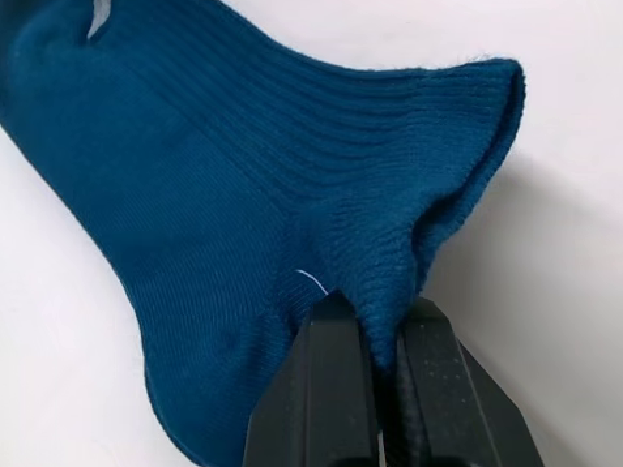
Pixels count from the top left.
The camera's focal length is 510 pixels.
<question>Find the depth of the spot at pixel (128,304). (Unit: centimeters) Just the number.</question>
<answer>13.4</answer>
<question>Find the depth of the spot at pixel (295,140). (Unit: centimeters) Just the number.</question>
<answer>13.1</answer>
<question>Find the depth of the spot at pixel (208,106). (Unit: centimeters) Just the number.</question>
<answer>14.8</answer>
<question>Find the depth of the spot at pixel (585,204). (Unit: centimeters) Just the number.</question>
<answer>11.3</answer>
